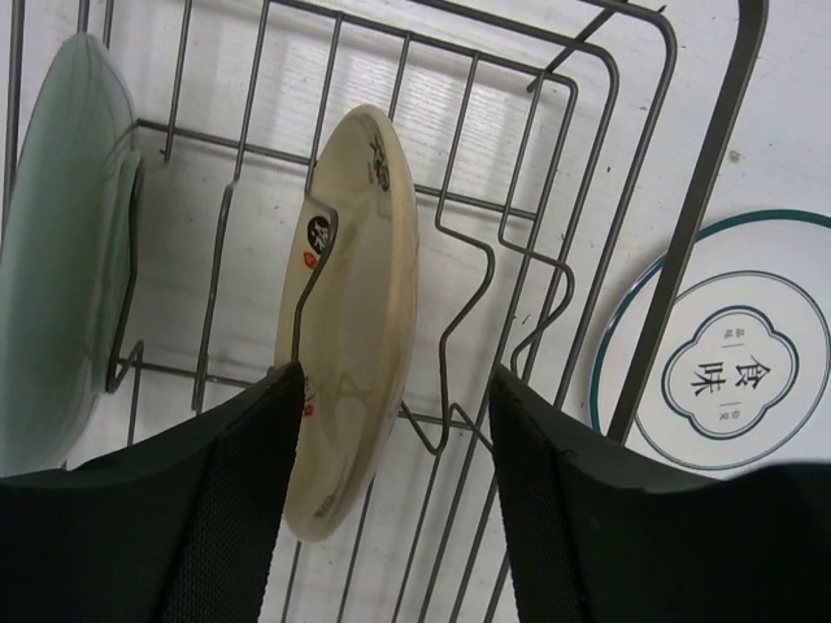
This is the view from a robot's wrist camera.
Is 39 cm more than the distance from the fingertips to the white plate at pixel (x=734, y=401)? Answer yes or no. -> Yes
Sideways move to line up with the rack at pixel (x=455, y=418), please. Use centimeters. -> It's 2.8 cm right.
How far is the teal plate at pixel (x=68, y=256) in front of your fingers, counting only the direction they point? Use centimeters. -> About 1.4 cm, forward only.
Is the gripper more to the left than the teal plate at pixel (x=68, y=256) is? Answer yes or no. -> No
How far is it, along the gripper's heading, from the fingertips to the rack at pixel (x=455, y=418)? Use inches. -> About 2.1 in along the axis.
